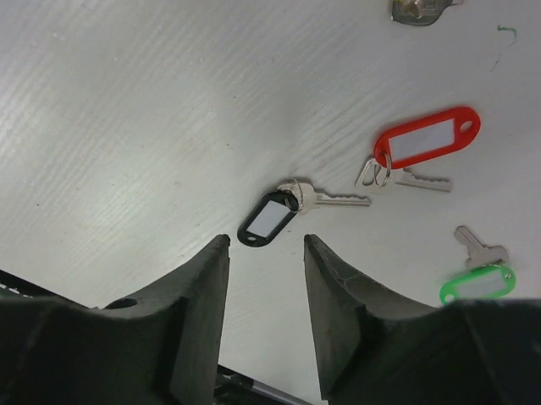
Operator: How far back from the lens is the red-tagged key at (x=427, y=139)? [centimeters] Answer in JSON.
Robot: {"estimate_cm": 15.4}
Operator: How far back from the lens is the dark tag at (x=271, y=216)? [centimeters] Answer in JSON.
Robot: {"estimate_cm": 18.7}
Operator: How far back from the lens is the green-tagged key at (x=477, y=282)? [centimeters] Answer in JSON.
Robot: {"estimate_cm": 21.9}
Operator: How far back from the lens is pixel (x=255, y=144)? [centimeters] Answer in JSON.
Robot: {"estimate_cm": 15.9}
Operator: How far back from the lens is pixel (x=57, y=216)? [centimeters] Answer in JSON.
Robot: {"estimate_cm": 18.9}
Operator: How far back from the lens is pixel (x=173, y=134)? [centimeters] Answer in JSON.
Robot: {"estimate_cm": 15.5}
